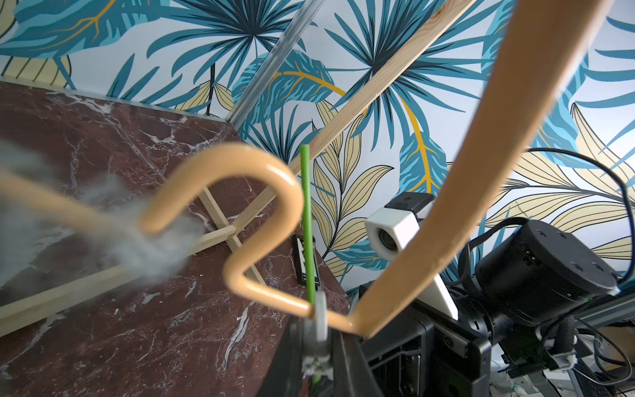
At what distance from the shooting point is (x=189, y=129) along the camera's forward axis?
2.008ft

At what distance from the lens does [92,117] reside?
428mm

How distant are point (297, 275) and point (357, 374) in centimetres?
55.2

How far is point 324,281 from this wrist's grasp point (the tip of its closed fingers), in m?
0.600

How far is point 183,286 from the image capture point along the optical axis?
372 millimetres

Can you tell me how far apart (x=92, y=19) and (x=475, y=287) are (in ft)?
2.249

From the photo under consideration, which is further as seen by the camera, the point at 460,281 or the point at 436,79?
the point at 436,79

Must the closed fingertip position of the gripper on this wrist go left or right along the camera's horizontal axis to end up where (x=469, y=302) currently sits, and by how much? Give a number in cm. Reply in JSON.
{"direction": "right", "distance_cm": 13.6}

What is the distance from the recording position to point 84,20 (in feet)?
1.280

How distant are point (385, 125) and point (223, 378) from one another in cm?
64.0

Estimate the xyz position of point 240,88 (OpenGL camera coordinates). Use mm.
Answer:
(-258, 347, -753)

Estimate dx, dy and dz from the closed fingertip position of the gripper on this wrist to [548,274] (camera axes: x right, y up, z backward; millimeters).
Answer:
(164, 0, -62)

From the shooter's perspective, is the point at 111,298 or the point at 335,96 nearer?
the point at 111,298

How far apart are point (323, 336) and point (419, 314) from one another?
0.381 feet

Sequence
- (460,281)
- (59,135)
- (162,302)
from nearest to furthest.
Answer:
(460,281)
(162,302)
(59,135)

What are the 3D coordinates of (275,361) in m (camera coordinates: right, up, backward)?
(-0.013, -0.047, -0.068)

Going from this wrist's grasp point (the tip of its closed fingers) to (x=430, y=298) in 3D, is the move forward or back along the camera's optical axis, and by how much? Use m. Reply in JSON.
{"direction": "forward", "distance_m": 0.073}

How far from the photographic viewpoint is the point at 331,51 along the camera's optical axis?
0.670 metres

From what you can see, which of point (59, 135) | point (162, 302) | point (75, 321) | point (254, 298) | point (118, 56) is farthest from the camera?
point (118, 56)

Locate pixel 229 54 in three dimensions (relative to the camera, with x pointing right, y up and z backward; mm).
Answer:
(-249, 378, -629)

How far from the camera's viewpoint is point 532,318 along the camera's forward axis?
0.173m

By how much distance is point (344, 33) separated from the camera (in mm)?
647

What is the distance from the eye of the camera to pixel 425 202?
0.159 metres

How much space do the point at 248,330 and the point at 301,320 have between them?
1.288 ft

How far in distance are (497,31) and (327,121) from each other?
450mm

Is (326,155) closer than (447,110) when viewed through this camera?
No

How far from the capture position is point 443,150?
58.7cm
